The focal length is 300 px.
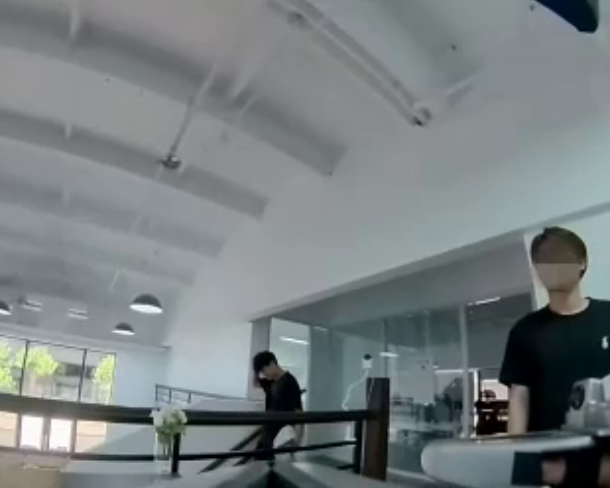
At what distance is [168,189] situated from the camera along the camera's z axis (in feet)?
13.027

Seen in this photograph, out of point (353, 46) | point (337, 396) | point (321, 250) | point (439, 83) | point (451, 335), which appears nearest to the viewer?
point (353, 46)

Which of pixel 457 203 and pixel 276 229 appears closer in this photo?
pixel 457 203

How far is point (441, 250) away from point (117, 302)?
20.629ft

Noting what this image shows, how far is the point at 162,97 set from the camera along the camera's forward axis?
8.765ft

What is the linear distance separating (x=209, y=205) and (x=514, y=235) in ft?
12.457

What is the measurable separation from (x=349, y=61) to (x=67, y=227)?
16.303 feet

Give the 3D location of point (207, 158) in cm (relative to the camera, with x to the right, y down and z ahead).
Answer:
(-115.9, -108.2, 356.9)

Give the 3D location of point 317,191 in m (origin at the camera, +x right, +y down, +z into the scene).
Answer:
(0.151, -0.608, 3.544)

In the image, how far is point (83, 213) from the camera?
4.009m

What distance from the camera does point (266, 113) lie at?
2.938m

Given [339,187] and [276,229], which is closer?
[339,187]

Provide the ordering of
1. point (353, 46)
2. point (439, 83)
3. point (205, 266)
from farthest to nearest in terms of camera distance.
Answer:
point (205, 266) > point (439, 83) > point (353, 46)

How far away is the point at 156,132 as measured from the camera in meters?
3.135

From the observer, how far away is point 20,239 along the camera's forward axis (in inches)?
158.21

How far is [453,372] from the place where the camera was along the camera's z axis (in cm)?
346.2

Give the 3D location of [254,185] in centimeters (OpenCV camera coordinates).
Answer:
(-67.0, -80.6, 409.4)

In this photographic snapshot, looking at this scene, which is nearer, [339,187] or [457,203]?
[457,203]

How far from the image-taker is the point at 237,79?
256.3 centimetres

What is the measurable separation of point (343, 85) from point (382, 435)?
2938 millimetres

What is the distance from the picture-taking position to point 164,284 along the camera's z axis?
6137 mm

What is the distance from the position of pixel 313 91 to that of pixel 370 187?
3.353ft

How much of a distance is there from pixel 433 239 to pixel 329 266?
1.114 m
